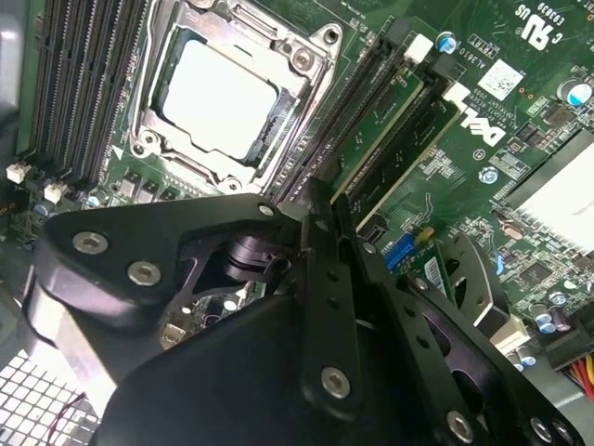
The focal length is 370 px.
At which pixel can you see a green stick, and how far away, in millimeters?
(379, 128), 152 millimeters

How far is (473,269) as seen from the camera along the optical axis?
14.1 cm

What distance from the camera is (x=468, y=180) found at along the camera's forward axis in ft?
0.561

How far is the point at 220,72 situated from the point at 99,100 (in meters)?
0.066

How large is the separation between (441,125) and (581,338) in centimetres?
15.1

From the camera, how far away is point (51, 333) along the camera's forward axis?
0.243 ft

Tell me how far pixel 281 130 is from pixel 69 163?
0.388 ft

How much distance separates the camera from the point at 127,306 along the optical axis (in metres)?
0.067

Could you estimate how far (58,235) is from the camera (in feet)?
0.235

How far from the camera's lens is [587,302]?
19.8cm

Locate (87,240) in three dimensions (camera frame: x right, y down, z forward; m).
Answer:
(-0.042, 0.004, 0.074)

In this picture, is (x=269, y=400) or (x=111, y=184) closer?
(x=269, y=400)

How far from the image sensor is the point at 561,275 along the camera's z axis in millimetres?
191

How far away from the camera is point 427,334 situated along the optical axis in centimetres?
9.0

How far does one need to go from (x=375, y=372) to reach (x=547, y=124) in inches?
5.32

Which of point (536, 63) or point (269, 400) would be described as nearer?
point (269, 400)

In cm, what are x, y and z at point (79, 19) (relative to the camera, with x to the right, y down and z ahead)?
(-9.2, -8.5, 15.5)

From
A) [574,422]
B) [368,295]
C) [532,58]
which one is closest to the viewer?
[368,295]
